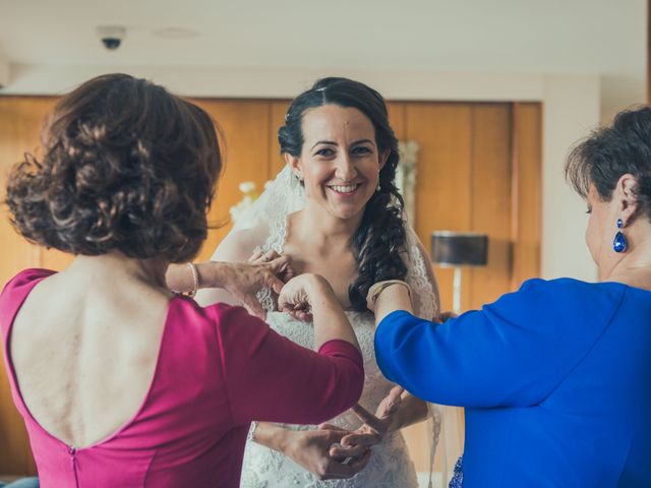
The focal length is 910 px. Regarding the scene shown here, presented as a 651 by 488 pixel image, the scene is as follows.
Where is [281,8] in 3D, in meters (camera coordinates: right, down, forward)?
(-0.28, -1.49, 5.74)

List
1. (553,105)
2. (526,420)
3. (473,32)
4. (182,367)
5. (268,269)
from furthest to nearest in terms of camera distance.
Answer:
(553,105) → (473,32) → (268,269) → (526,420) → (182,367)

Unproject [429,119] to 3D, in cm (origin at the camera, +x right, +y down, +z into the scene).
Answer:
(95, -114, 826)

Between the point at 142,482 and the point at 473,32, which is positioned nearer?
the point at 142,482

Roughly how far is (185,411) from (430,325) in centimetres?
54

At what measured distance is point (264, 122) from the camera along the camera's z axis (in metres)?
8.23

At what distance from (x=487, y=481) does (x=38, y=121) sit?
7410 mm

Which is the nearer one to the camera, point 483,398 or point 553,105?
point 483,398

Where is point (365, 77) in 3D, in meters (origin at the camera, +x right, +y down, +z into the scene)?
(0.36, -1.48, 8.07)

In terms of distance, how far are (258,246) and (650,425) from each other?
1095 mm

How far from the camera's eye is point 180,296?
4.61ft

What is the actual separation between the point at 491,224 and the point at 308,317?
6478 millimetres

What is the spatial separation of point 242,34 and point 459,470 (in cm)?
516

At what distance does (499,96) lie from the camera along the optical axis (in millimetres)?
8148

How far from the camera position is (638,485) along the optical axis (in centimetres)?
158

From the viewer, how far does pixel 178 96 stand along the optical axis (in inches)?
56.4

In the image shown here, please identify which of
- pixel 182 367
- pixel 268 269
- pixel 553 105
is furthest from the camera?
pixel 553 105

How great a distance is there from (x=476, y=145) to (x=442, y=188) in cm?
50

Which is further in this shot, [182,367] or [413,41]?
[413,41]

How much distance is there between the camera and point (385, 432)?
2137 millimetres

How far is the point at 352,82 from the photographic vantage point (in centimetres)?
226

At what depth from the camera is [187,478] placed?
1363 mm

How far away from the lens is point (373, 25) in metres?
6.28
